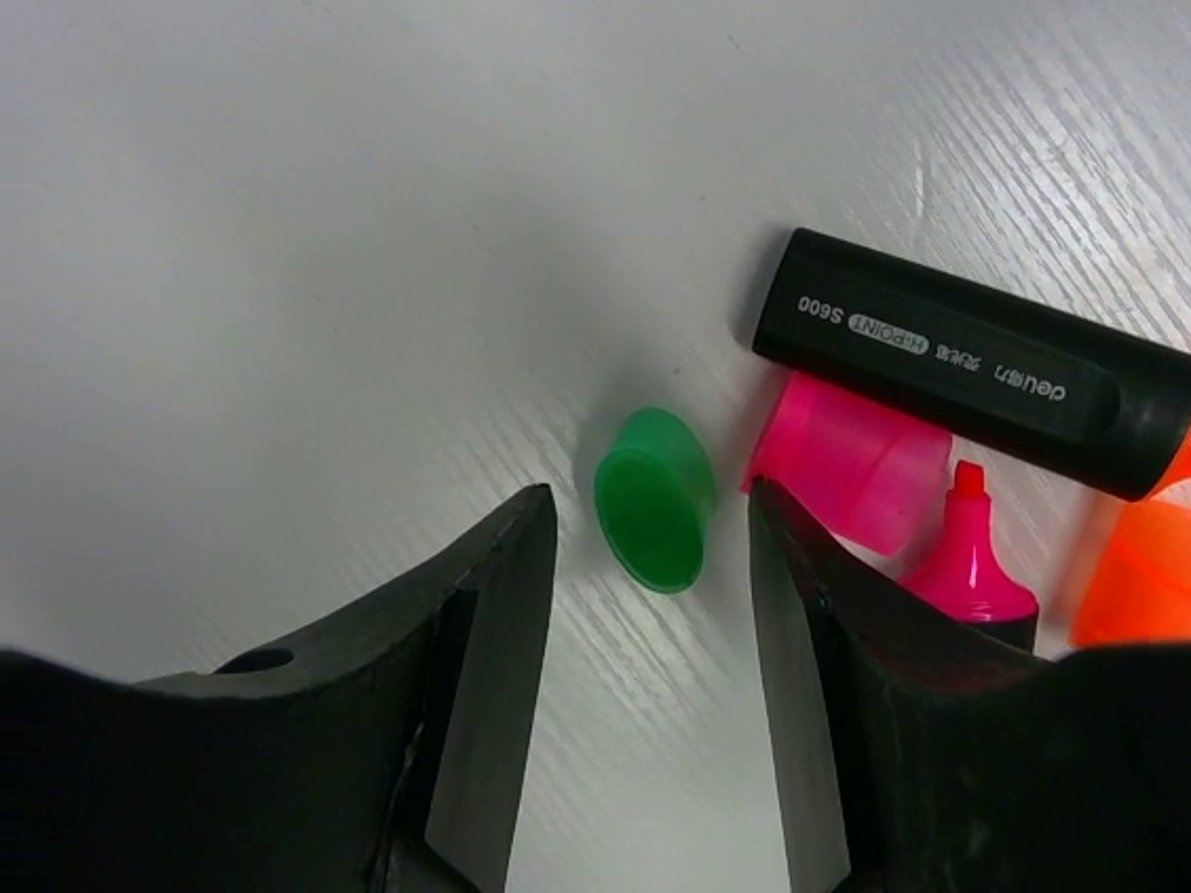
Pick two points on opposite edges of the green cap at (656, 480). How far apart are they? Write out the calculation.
True span ≈ 3.1 cm
Edges: (636, 579), (671, 413)
Apparent span = √((671 − 636)² + (579 − 413)²) = 170 px
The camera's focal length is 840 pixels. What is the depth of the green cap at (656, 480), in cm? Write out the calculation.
Distance = focal length × true span ÷ apparent span = 840 × 3.1 ÷ 170 = 15.3 cm
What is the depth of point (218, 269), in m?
0.165
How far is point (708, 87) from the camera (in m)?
0.149
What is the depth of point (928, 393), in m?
0.143
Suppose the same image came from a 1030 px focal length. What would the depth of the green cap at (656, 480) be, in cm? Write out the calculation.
Distance = focal length × true span ÷ apparent span = 1030 × 3.1 ÷ 170 = 18.8 cm
